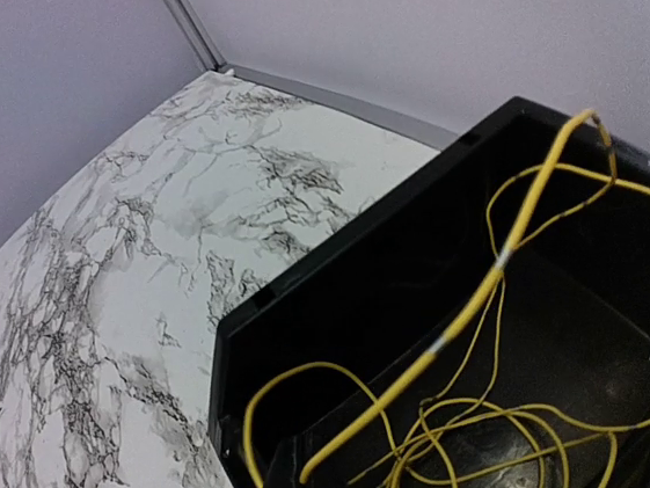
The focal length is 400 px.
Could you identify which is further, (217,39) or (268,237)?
(217,39)

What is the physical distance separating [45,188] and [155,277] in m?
0.464

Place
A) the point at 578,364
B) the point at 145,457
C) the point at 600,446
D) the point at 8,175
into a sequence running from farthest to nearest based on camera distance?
the point at 8,175, the point at 145,457, the point at 578,364, the point at 600,446

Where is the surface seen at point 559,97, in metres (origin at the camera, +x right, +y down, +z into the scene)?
(0.124, -0.077, 0.178)

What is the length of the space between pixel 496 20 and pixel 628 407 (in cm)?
19.2

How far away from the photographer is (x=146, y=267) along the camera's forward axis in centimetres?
29.2

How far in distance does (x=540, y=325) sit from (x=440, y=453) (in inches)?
2.69

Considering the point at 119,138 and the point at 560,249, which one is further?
the point at 119,138

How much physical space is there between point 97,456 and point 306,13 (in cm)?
37.8

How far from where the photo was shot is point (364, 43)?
0.941ft

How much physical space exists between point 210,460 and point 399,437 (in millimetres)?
93

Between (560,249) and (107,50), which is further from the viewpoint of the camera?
(107,50)

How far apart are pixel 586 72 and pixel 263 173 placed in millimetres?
240

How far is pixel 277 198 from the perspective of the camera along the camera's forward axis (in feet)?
0.933

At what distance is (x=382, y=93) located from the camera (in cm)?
32.1

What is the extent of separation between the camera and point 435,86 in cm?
26.0

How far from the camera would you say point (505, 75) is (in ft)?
0.655

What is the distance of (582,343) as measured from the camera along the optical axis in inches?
5.52

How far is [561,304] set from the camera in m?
0.155

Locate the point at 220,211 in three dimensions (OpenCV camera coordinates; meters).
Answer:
(-0.080, -0.025, 0.301)

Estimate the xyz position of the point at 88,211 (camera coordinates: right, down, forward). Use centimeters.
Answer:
(-27.5, -3.9, 41.1)

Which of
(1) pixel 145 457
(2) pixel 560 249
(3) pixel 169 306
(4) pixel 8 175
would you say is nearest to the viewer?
(2) pixel 560 249

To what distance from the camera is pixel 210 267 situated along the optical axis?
263mm
